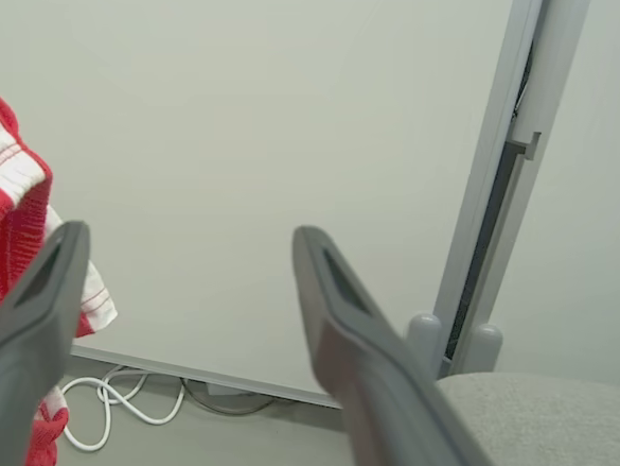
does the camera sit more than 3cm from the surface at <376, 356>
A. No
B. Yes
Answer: B.
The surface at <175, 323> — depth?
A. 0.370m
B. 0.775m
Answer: B.
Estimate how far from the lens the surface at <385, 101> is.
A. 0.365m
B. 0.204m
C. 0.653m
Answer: C.
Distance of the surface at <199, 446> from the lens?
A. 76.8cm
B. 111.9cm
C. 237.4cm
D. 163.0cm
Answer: A.
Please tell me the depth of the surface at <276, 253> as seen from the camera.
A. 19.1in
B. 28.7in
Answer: B.
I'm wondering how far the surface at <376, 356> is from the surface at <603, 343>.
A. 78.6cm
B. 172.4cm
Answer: A.
